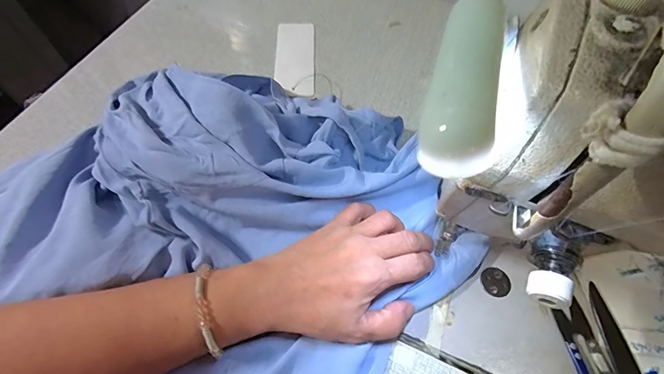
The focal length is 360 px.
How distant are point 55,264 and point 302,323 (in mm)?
191

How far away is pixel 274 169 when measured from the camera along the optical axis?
0.292 meters

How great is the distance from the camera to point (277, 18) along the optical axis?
456mm

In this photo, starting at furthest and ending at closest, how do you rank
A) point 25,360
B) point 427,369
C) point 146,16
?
point 146,16 → point 427,369 → point 25,360

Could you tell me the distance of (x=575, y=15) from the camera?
12.7 centimetres

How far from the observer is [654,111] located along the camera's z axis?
0.295 feet

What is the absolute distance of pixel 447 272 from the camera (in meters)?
0.286

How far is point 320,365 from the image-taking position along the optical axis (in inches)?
10.19

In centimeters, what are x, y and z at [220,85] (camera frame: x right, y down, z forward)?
(-9.3, -8.4, 29.5)

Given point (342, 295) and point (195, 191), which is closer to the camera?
point (342, 295)

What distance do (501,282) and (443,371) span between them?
0.089m

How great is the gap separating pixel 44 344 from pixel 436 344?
26.0cm

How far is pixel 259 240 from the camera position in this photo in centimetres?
31.4

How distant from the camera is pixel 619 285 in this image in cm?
29.5

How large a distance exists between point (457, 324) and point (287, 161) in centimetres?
19.0

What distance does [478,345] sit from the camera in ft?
0.904

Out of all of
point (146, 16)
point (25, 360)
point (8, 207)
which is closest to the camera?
point (25, 360)

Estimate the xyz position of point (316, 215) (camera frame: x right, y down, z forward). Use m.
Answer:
(-0.014, 0.024, 0.305)

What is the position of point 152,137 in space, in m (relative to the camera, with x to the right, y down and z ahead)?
(-0.140, -0.039, 0.277)

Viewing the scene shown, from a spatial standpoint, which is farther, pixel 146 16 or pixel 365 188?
pixel 146 16

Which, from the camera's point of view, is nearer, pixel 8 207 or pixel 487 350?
pixel 487 350

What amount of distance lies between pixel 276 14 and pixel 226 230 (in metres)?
0.299

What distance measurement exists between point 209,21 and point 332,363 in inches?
16.70
